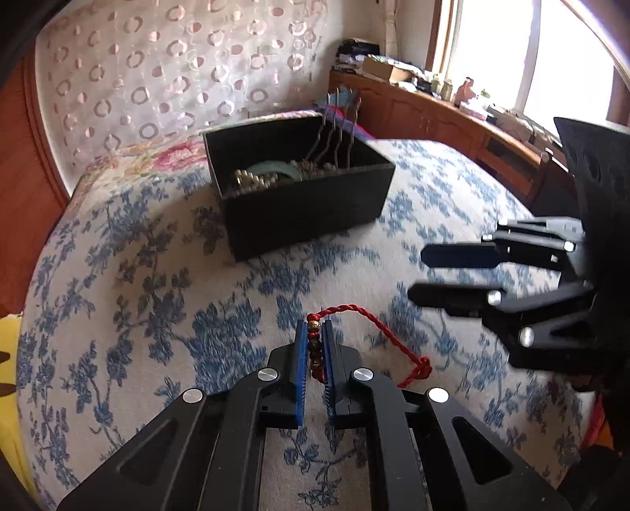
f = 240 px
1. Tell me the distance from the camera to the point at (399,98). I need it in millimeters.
1242 mm
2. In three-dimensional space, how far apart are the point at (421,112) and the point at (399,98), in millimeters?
205 mm
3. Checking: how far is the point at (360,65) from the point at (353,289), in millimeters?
2100 mm
